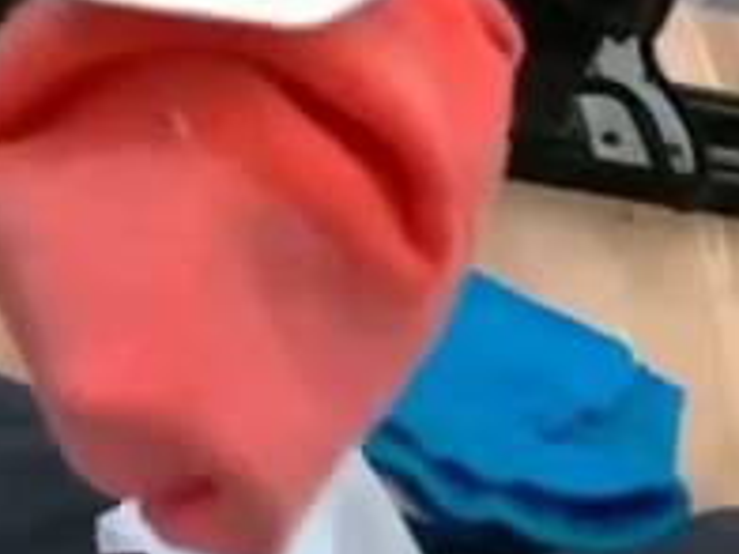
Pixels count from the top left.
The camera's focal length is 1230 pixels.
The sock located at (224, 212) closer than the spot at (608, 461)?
Yes
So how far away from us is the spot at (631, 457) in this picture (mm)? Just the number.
398
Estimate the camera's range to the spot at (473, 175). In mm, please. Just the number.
119
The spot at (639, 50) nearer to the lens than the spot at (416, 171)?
No
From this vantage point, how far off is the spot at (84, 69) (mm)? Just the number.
107
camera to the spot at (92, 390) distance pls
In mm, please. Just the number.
100
